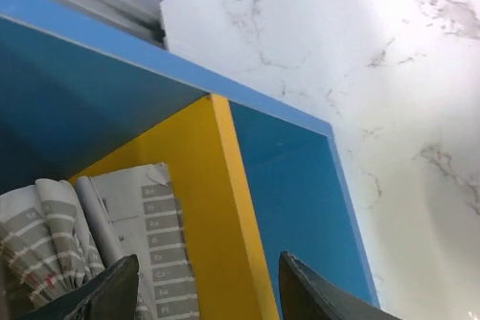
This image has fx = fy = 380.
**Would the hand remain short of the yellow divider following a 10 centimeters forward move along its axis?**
No.

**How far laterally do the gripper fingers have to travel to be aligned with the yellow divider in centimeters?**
Left 0.5 centimeters.

